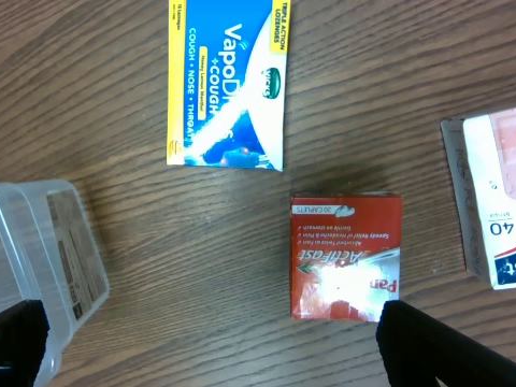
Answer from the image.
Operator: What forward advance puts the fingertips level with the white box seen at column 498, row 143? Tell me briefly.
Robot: About 125 mm, forward only.
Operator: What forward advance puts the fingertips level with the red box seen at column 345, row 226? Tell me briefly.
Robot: About 127 mm, forward only.
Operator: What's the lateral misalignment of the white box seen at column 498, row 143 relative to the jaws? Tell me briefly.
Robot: Close to 169 mm to the right.
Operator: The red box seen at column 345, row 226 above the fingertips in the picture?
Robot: Yes.
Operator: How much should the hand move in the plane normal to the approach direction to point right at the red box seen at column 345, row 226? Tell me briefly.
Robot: It's 90 mm to the right and 44 mm down.
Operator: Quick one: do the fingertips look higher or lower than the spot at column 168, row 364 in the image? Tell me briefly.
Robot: The fingertips are higher in the image.
